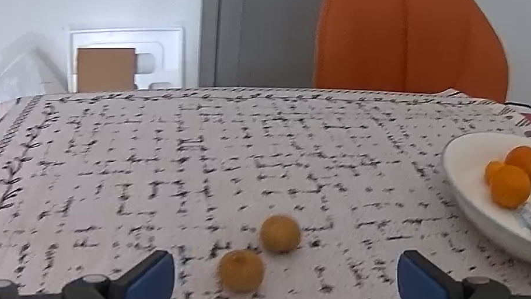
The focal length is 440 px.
The actual distance between the orange at (524, 157) and the patterned cloth at (76, 184) is close to 16in.
The width of the brown fruit at (280, 234) is 1in.
The patterned cloth at (76, 184) is at a depth of 13in.
